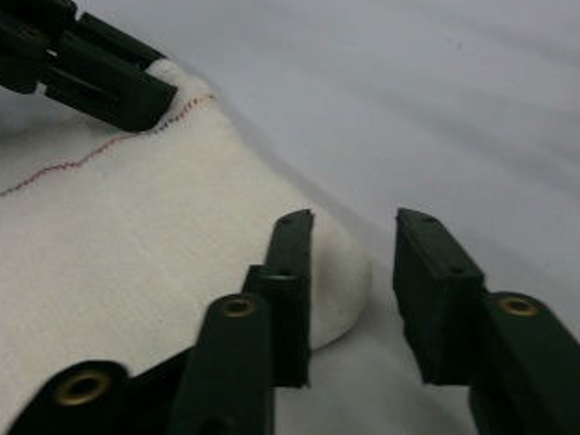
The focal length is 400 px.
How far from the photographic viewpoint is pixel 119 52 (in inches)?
6.71

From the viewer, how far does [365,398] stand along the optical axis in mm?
109

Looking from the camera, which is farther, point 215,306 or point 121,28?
point 121,28

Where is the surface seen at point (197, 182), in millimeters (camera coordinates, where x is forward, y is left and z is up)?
(153, 34, 13)

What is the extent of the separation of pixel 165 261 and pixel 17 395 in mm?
49

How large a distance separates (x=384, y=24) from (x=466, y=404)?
0.173 metres

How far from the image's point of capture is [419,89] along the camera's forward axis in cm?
16.8

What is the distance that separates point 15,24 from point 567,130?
7.66 inches

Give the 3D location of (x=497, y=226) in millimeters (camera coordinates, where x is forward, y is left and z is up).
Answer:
(128, -69, -3)

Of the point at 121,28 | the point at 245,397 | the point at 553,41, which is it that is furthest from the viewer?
the point at 121,28

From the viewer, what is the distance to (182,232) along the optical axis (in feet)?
0.454

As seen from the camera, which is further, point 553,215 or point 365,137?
point 365,137

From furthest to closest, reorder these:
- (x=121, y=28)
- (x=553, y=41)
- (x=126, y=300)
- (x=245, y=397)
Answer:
(x=121, y=28)
(x=553, y=41)
(x=126, y=300)
(x=245, y=397)

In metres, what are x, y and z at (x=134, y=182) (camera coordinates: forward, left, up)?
(0.166, 0.062, 0.014)

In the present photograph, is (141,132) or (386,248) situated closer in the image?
(386,248)

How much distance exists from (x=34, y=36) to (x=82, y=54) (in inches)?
0.61

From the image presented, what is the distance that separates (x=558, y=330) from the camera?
58mm

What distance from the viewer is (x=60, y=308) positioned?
12.5 centimetres

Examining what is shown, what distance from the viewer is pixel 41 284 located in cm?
13.4

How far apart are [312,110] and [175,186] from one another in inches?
2.59

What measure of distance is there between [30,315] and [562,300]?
0.515 ft

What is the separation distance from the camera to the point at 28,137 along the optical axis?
0.637 ft

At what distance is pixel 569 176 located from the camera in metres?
0.133
